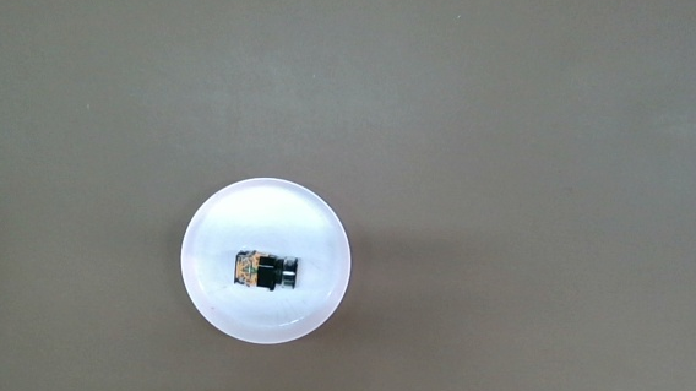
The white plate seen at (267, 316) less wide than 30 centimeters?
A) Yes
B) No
A
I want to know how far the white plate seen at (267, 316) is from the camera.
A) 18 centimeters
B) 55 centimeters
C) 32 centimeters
B
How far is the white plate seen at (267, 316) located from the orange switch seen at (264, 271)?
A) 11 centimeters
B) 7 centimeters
B
